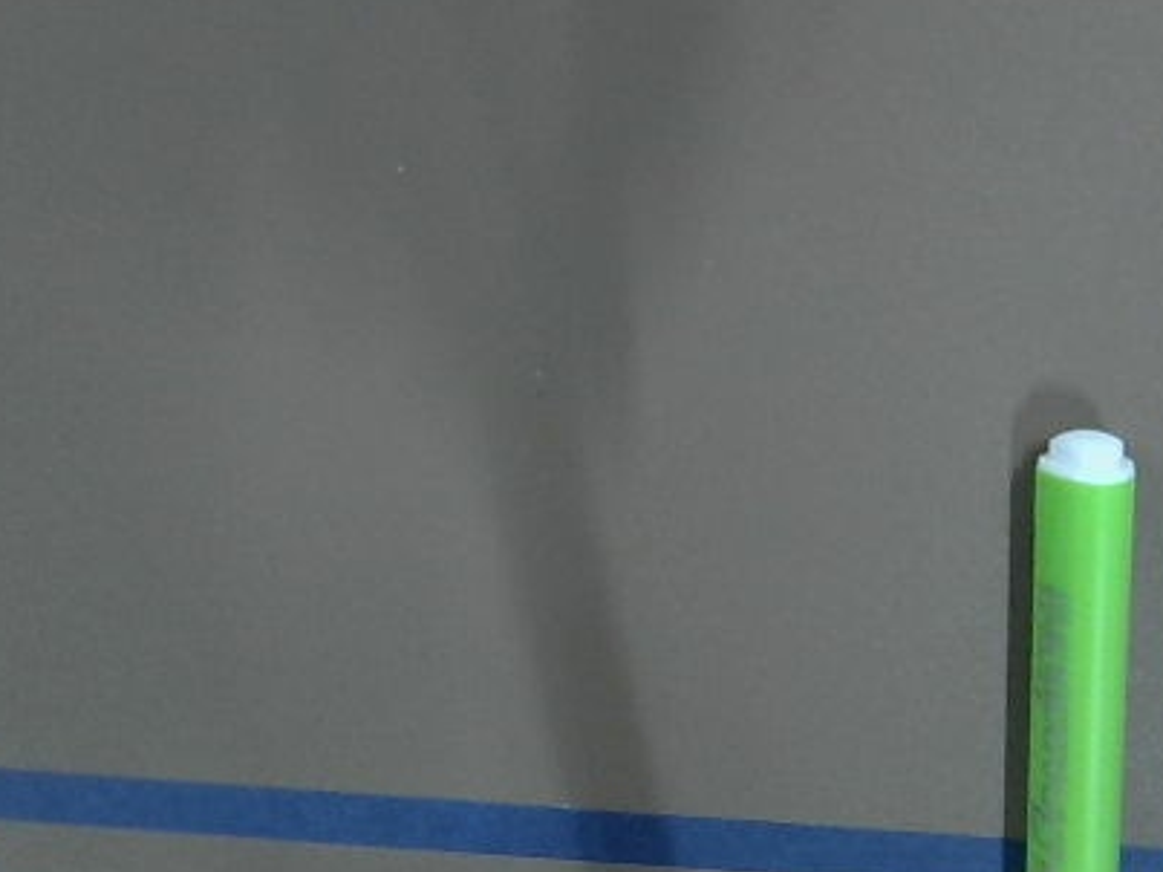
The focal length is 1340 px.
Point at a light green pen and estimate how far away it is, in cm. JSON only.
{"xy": [1086, 474], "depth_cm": 21.6}
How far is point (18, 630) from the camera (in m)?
0.24
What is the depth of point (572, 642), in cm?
23.7
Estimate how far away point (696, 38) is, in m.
0.22
